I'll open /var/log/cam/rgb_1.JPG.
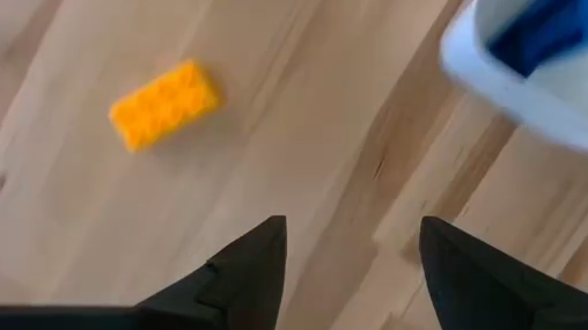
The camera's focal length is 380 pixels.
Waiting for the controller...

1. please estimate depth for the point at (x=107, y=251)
approx. 28.6cm
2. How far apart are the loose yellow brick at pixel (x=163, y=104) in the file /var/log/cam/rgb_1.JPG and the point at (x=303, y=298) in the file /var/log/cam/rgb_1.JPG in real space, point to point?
approx. 16.7cm
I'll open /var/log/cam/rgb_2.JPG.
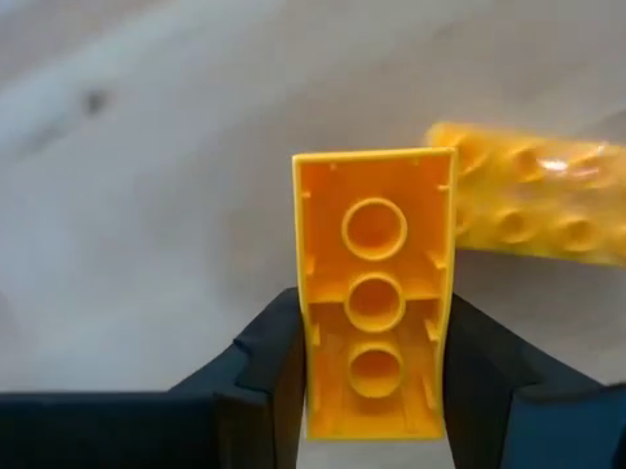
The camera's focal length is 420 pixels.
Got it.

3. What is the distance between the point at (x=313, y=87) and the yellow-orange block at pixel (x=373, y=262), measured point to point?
approx. 7.1cm
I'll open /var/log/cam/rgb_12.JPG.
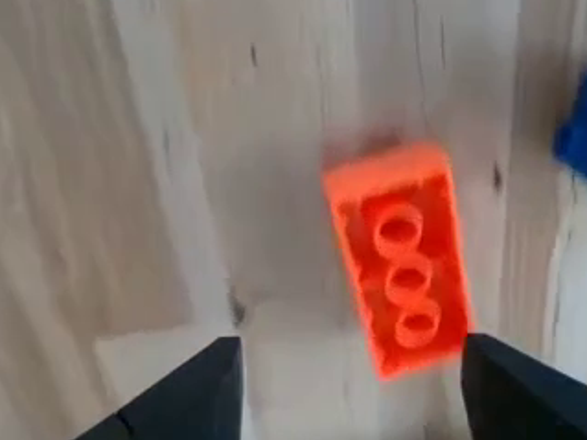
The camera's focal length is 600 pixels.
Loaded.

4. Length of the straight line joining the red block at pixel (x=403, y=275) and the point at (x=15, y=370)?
approx. 12.7cm
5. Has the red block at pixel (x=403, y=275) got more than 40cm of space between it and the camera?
no
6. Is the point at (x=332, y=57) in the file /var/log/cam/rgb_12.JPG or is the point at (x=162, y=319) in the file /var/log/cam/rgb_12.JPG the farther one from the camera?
the point at (x=162, y=319) in the file /var/log/cam/rgb_12.JPG
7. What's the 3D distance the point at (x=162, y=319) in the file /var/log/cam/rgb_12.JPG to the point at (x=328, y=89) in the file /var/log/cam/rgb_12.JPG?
approx. 8.7cm
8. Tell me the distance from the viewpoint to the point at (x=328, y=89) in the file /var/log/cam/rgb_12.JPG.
approx. 16.4cm
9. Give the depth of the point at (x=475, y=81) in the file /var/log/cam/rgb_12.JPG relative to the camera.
approx. 16.9cm
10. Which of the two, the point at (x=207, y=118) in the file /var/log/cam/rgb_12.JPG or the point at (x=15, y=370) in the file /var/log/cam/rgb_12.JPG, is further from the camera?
the point at (x=15, y=370) in the file /var/log/cam/rgb_12.JPG
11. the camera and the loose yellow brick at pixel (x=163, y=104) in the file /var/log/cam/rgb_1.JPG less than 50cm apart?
yes
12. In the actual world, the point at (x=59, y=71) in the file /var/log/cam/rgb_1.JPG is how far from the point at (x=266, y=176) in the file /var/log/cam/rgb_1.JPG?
approx. 16.1cm
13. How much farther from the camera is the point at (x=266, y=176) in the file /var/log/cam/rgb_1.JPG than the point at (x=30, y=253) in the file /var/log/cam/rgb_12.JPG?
9.7cm
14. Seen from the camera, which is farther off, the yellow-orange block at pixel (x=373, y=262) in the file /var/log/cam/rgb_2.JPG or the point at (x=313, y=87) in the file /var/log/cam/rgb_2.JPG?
the point at (x=313, y=87) in the file /var/log/cam/rgb_2.JPG
